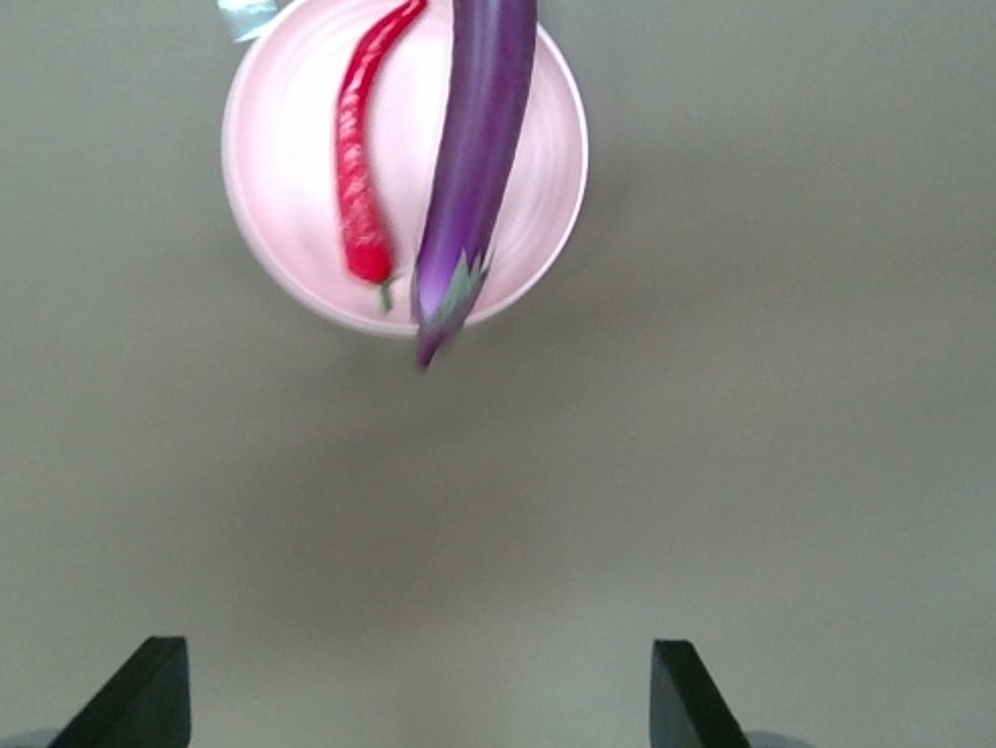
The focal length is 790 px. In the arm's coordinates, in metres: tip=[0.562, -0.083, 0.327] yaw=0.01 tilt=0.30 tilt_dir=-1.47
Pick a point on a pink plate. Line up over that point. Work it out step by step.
Pink plate: pixel (287, 150)
Spot straight below the gripper: (435, 285)
Error right in the picture ≈ -0.081 m
Error up in the picture ≈ 0.065 m
Picture right, in the arm's axes = (cos(yaw), sin(yaw)) = (cos(0.01), sin(0.01)) = (1.000, 0.010)
Picture up, in the arm's axes = (-sin(yaw), cos(yaw)) = (-0.010, 1.000)
Move = error right · picture right + error up · picture up = -0.081 · (1.000, 0.010) + 0.065 · (-0.010, 1.000) = (-0.082, 0.064) m
New position = tip + move = (0.562, -0.083) + (-0.082, 0.064) = (0.480, -0.019) m
Distance to move = √((-0.082)² + 0.064²) = 0.104 m
Already lined up (within 0.02 m)? 0.104 ≥ 0.02, so no
